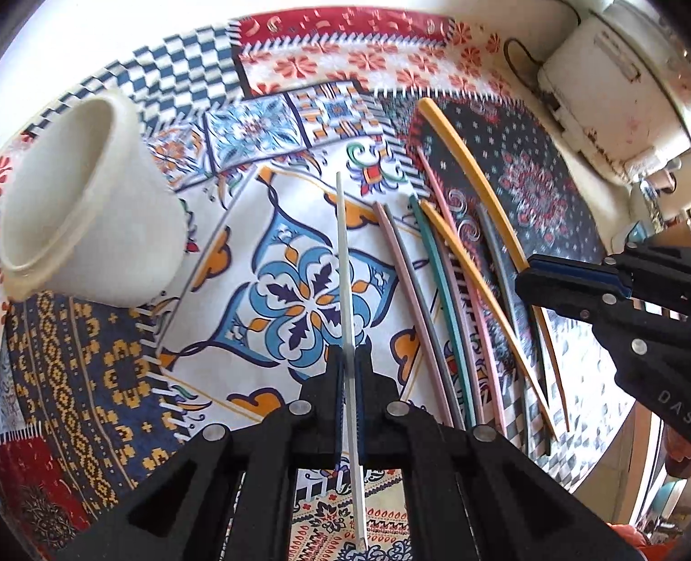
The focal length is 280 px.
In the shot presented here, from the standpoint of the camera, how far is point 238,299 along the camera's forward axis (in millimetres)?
150

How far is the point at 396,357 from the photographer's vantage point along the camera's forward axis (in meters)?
0.161

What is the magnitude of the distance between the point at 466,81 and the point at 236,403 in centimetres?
38.3

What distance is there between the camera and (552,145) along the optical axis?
257mm

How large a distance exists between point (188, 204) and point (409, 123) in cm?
18.4

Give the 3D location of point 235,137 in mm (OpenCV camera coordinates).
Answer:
(-81, -104, 173)

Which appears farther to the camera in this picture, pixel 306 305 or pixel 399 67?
pixel 399 67

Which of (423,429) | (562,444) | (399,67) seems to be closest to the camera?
(423,429)

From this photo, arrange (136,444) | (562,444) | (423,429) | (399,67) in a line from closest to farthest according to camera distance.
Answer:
(423,429), (136,444), (562,444), (399,67)

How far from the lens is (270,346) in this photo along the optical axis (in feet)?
0.488

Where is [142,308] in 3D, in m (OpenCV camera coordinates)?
(-0.125, 0.017, 0.137)

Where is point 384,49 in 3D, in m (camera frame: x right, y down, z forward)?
(0.043, -0.260, 0.231)

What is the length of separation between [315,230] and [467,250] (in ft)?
0.355

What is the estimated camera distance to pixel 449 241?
0.176m

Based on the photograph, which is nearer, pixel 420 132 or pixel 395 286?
pixel 395 286

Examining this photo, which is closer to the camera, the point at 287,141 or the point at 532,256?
the point at 532,256

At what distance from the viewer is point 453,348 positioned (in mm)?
167

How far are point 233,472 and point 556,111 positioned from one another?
1.601 feet

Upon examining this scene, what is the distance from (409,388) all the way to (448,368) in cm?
3.0

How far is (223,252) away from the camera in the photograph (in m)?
0.154

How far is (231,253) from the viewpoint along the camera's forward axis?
0.155m

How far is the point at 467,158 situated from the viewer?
10.8 cm

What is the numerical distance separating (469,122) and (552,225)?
0.132m
